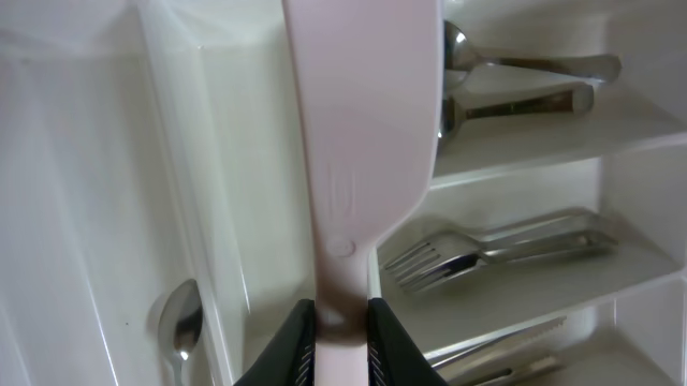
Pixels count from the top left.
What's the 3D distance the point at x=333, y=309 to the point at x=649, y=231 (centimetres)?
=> about 29.5cm
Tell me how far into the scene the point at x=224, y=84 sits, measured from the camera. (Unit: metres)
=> about 0.193m
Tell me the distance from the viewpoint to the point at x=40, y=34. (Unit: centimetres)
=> about 16.6cm
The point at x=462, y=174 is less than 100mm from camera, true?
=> nope
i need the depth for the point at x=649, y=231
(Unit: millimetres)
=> about 267mm
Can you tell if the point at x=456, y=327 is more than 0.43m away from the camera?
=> nope
